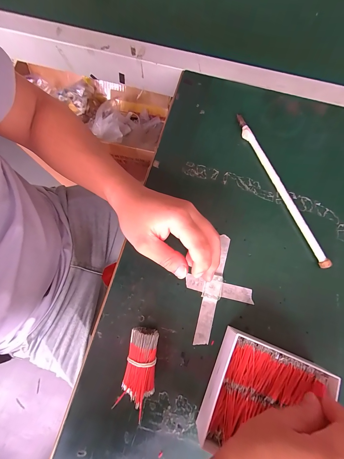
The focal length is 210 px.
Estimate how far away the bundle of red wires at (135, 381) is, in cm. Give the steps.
Edge pixels: (156, 329), (136, 409)
Actual size across the line of sight ~ 9.3 cm
Apparent size = sqrt((156 - 136)**2 + (409 - 329)**2) = 82 px
Distance from the camera = focal length * actual size / apparent size = 210 * 9.3 / 82 = 23.8 cm
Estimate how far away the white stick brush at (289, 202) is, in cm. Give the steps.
Edge pixels: (237, 119), (327, 268)
Actual size across the line of sight ~ 24.4 cm
Apparent size = sqrt((327 - 237)**2 + (268 - 119)**2) = 174 px
Distance from the camera = focal length * actual size / apparent size = 210 * 24.4 / 174 = 29.4 cm
